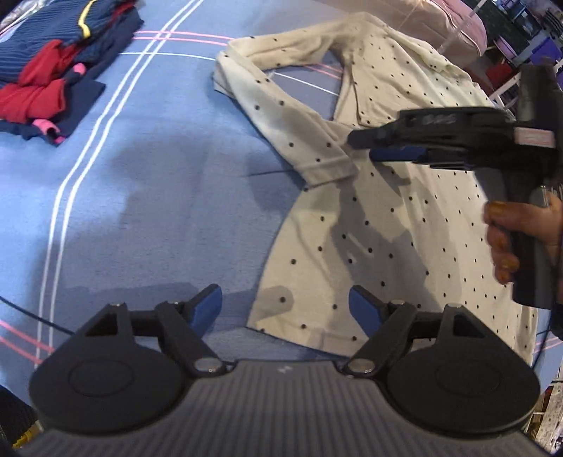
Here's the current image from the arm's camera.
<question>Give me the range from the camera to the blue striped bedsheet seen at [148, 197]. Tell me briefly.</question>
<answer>About 0.169 m from the camera.</answer>
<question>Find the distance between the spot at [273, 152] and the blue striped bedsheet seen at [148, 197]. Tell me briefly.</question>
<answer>About 0.105 m, straight-line.</answer>
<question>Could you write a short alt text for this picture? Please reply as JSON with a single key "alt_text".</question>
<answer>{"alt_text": "A cream polka-dot garment with one sleeve folded over lies on a blue striped sheet, with dark gripper fingers in the foreground."}</answer>
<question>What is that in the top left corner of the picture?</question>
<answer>It is a folded pile of dark blue and red fabric, which looks like clothing.</answer>
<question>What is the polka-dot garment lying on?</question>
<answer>The polka-dot garment is lying on a blue sheet with white and pink stripes.</answer>
